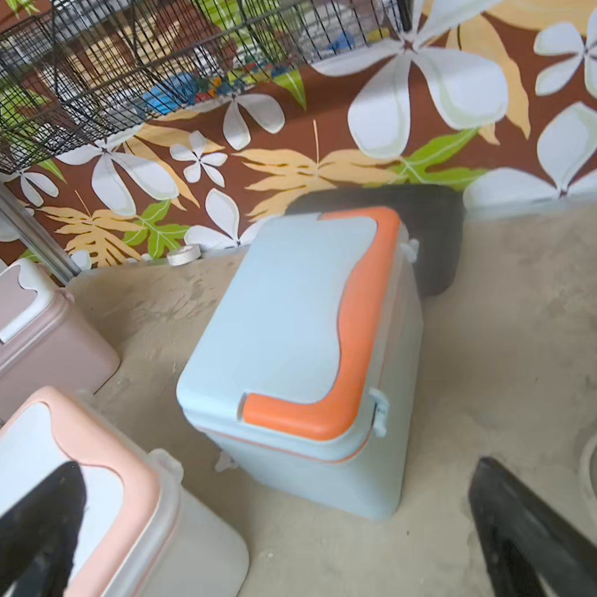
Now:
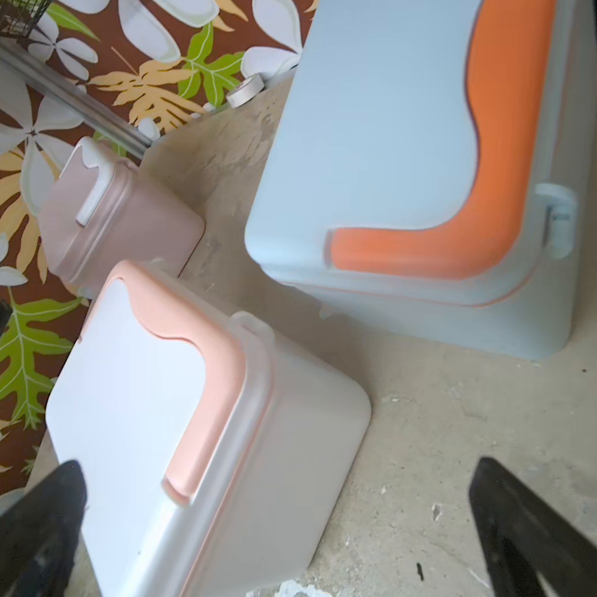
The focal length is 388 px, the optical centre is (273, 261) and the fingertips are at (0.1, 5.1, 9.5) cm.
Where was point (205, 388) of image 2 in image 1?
[119, 513]
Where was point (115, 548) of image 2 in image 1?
out of view
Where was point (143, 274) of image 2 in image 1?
[70, 402]
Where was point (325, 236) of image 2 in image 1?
[241, 396]
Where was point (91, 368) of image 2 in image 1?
out of view
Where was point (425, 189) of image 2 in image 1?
[308, 378]
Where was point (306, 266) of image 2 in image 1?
[223, 416]
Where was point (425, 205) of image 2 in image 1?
[305, 387]
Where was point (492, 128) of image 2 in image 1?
[348, 351]
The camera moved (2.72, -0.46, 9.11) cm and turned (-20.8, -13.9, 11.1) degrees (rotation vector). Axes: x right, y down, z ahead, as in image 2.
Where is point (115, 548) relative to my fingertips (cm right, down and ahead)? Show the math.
In image 1: out of view, so can't triangulate
Depth by eye ≈ 21.8 cm
Right of the camera ≈ -9.0 cm
Down from the camera ≈ 15.1 cm
From the fingertips = (right, down, depth) − fingertips = (-9.0, 15.1, 21.8) − (0.1, 5.1, 9.5) = (-9.1, 10.0, 12.3) cm
Between the fingers? no
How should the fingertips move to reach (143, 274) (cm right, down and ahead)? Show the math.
In image 1: (70, 402)
Lens distortion: small
Without the rotation = (70, 402) rotated by (20.8, 13.9, -11.1) degrees = (201, 273)
Shift in x = 201 − 143 = 58 px
Pixels from centre = 201 − 273 = -72 px
Depth = (focal length × move right − pixels from centre × move ahead) / shift = (388 × 2.72 − (-72) × 9.11) / 58 = (1055.36 − (-655.92)) / 58 = 1711.28 / 58 = 29.5 cm
Right of the camera = (x − centre x) × depth / focal length = (143 − 273) × 29.5 / 388 = -9.9 cm
Down from the camera = (y − centre y) × depth / focal length = (274 − 261) × 29.5 / 388 = 1.0 cm
From the fingertips = (right, down, depth) − fingertips = (-9.9, 1.0, 29.5) − (0.1, 5.1, 9.5) = (-10.0, -4.1, 20.0) cm
Between the fingers? no
